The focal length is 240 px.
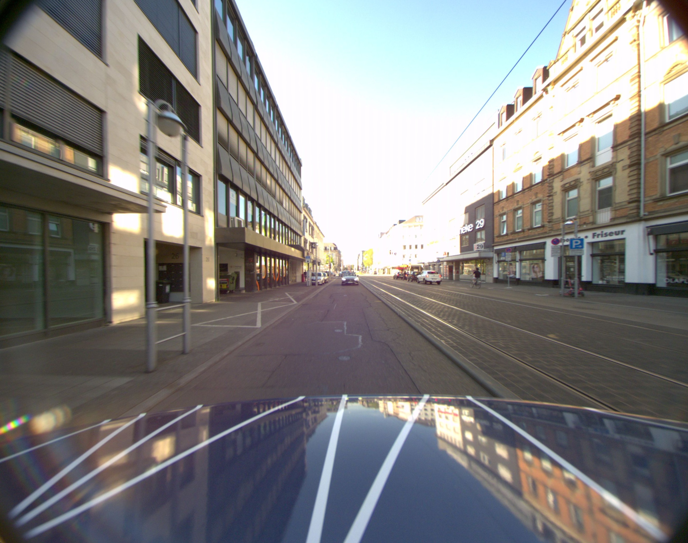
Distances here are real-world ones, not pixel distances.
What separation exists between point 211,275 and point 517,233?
26413 mm

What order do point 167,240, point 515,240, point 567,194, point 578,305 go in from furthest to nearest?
point 515,240 → point 567,194 → point 578,305 → point 167,240

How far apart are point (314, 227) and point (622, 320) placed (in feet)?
143

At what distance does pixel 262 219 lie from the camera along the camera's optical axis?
18.8 metres

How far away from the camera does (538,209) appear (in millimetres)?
21124

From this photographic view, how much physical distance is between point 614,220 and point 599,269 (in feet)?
24.2

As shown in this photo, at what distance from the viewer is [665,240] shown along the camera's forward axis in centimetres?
1307

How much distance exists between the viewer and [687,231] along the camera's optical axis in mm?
11807

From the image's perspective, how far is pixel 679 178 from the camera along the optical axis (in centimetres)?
1225

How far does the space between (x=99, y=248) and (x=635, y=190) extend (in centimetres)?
2444

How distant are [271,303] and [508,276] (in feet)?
81.8

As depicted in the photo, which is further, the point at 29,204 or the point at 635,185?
the point at 635,185

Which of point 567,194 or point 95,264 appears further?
point 567,194

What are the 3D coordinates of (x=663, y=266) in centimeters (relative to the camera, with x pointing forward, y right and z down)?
(1578, 2080, -52)

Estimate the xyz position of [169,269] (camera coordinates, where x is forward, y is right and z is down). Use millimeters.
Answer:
(11466, -8339, -228)

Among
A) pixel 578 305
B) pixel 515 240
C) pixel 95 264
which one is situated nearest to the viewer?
pixel 95 264

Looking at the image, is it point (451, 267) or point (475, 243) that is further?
point (451, 267)

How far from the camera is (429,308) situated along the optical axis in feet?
31.5

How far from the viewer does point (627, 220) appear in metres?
13.9

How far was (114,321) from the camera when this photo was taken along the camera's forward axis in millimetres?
6842

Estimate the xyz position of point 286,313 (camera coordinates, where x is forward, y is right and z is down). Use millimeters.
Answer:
(9806, -2399, 1610)

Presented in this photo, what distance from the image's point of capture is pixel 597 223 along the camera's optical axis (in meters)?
15.9

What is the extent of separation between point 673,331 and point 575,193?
1576 cm
